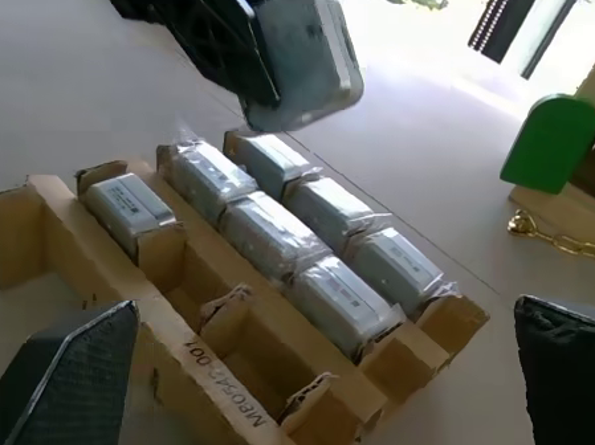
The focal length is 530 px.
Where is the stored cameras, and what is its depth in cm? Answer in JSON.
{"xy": [253, 232], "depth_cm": 24.9}
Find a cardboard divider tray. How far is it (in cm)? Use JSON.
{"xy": [240, 397], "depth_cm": 19.6}
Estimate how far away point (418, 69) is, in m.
0.566
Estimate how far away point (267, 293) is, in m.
0.238
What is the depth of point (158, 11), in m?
0.197
